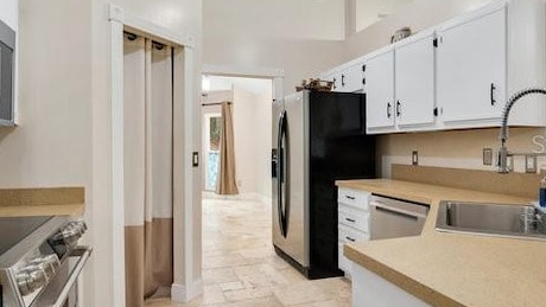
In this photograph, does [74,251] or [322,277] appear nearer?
[74,251]

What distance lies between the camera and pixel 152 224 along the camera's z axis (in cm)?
281

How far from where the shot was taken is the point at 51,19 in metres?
1.96

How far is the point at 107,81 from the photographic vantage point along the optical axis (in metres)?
2.16

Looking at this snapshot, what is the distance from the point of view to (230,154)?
27.4ft

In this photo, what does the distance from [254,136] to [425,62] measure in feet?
19.1

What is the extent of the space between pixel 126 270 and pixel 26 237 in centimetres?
138

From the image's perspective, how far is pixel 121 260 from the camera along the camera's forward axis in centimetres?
227

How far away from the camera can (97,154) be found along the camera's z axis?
2092 mm

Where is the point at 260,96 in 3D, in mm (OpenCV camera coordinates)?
(-281, -1248, 8152)

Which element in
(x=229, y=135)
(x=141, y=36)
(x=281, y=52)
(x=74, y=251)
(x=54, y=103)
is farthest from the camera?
(x=229, y=135)

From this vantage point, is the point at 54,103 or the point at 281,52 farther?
the point at 281,52

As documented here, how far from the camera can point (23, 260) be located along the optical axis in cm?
105

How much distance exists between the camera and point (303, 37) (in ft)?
14.8

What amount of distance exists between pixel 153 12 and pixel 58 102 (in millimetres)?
920

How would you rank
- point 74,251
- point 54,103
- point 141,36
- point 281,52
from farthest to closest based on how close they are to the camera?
point 281,52
point 141,36
point 54,103
point 74,251

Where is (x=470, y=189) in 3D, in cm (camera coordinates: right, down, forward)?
(149, 27, 289)

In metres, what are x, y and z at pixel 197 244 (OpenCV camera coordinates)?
(-0.59, 0.71, 2.94)

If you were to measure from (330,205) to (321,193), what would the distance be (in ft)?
0.48

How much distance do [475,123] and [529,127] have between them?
31 cm

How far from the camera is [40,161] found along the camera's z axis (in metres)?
1.99

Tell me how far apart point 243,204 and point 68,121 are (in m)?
5.41

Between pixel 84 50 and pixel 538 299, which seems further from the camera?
pixel 84 50
